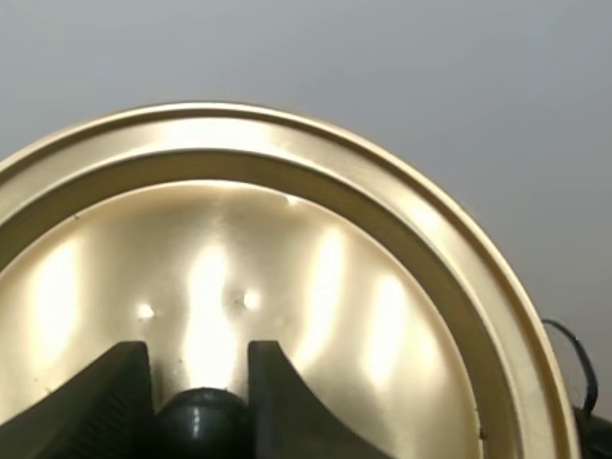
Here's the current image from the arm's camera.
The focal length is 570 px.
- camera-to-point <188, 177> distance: 0.155 m
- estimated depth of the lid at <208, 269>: 0.148 m
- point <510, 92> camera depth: 0.435 m
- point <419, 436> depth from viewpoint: 0.140 m
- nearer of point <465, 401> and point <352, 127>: Point <465, 401>
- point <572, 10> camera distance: 0.408 m
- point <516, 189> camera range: 0.477 m
